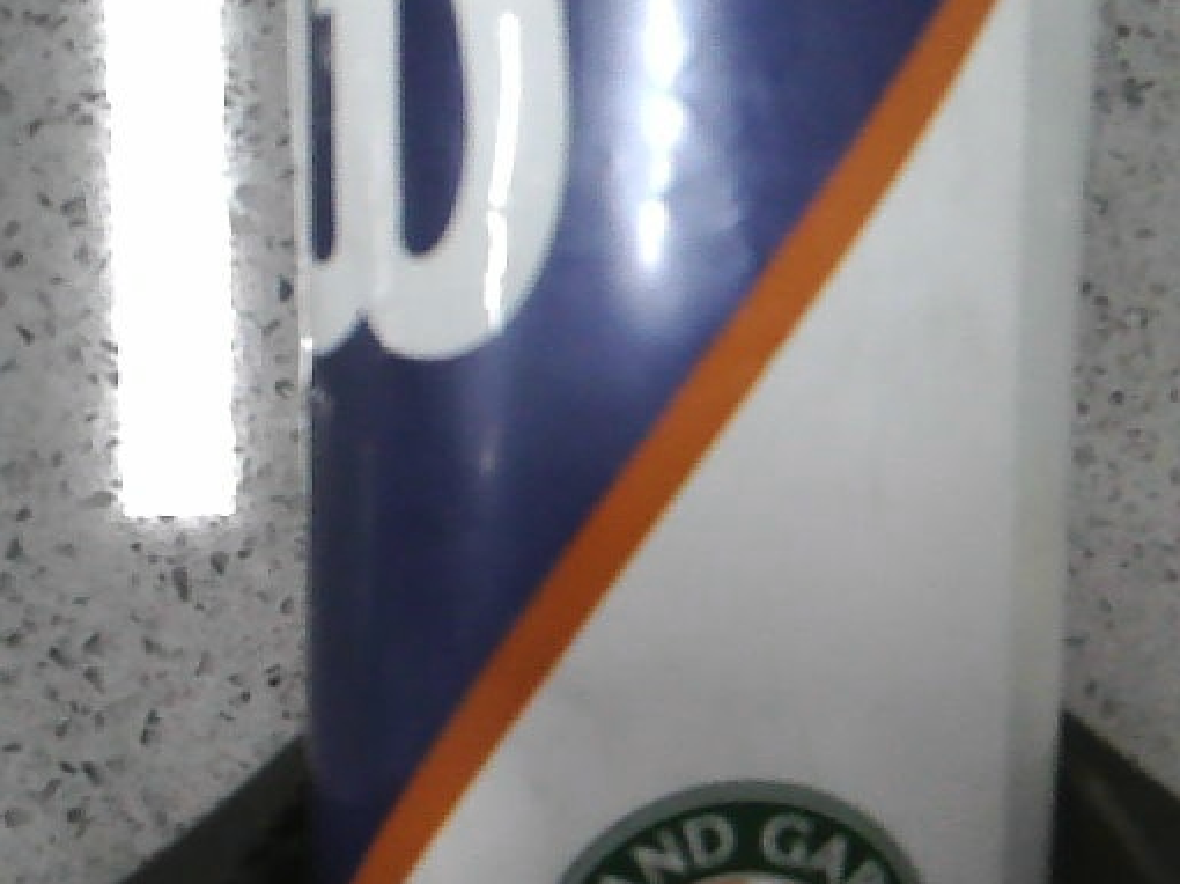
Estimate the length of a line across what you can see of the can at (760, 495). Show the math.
Real span ≈ 5.0 cm
Edges: (313, 495), (1060, 495)
Span in the image = 1060 − 313 = 747 px
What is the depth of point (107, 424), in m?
0.138
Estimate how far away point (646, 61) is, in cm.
6.5
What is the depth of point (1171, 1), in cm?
15.8
